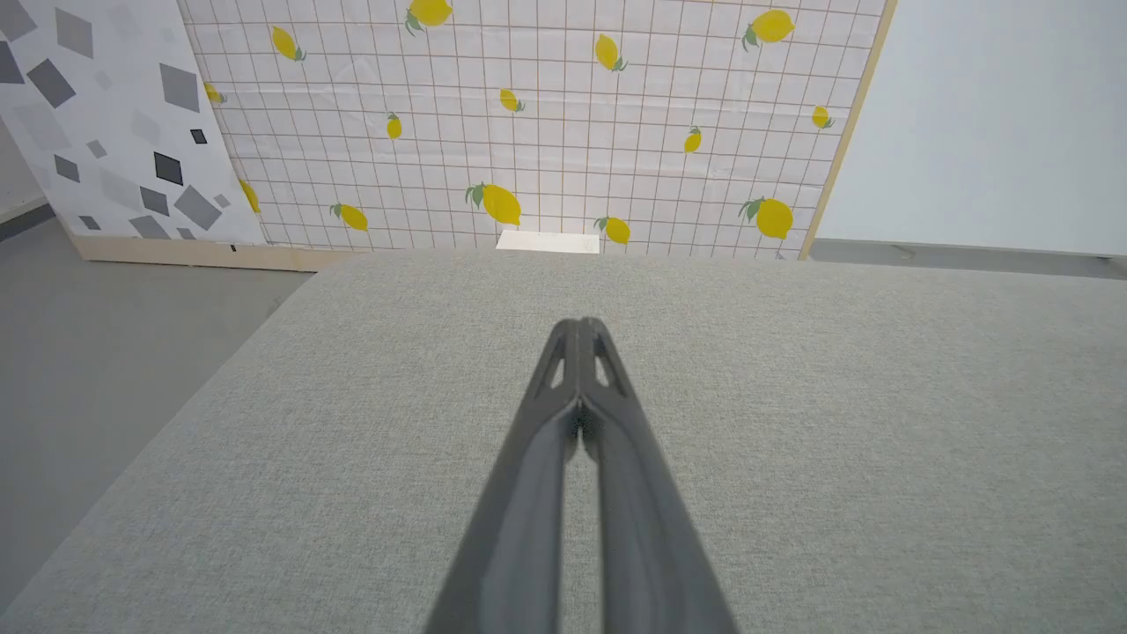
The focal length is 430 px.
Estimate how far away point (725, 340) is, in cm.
33.2
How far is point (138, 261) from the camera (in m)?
1.118
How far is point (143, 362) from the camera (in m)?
0.872
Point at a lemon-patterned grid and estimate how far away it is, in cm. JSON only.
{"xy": [623, 120], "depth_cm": 84.8}
